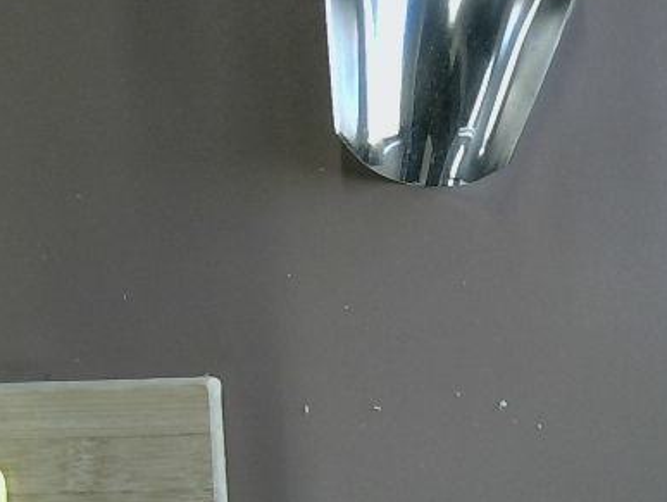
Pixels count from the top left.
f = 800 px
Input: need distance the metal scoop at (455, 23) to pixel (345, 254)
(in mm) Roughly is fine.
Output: 98
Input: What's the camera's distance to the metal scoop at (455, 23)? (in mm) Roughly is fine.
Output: 299
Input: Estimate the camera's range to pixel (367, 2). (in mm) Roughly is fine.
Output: 301
